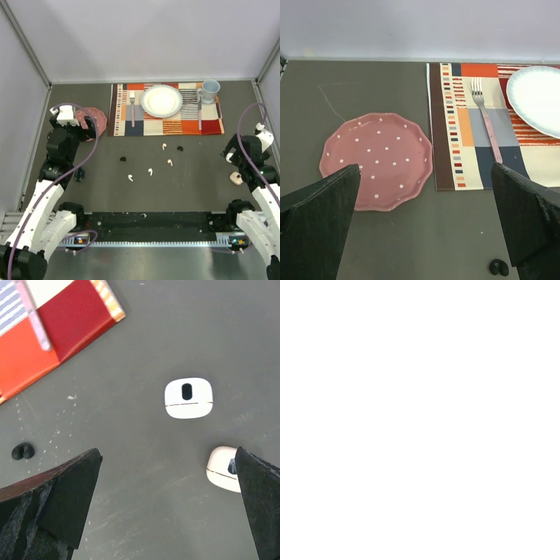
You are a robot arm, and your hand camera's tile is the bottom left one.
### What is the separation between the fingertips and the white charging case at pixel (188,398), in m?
0.111 metres

